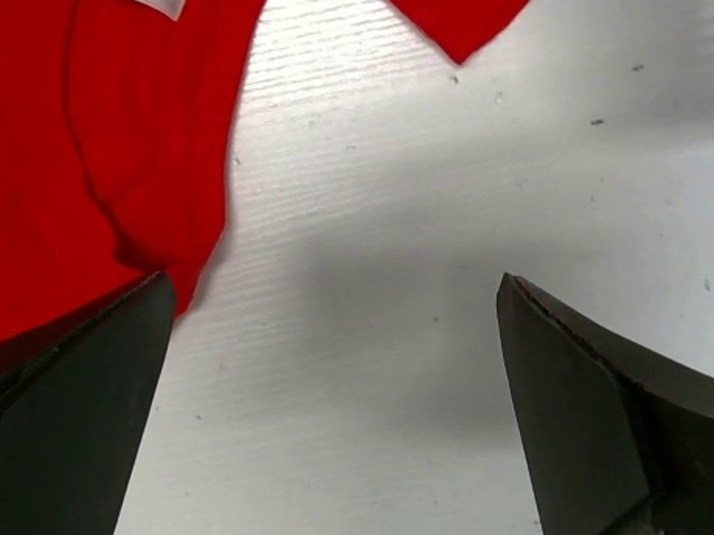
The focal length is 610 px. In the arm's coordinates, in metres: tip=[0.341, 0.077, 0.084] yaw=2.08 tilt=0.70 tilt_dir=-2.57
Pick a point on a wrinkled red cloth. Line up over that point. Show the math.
Wrinkled red cloth: at (47, 120)
Going straight down, the gripper lands at: (355, 231)
Offset right in the picture ≈ -0.110 m
Offset up in the picture ≈ 0.039 m
Picture right, in the arm's axes = (cos(yaw), sin(yaw)) = (cos(2.08), sin(2.08)) = (-0.487, 0.873)
Picture up, in the arm's axes = (-sin(yaw), cos(yaw)) = (-0.873, -0.487)
Move = offset right × picture right + offset up × picture up = -0.110 × (-0.487, 0.873) + 0.039 × (-0.873, -0.487) = (0.020, -0.115) m
Goal = tip + move = (0.341, 0.077) + (0.020, -0.115) = (0.361, -0.038) m
Distance to move = √(0.020² + (-0.115)²) = 0.117 m
Lined up before moving (within 0.02 m)? 0.117 ≥ 0.02, so no
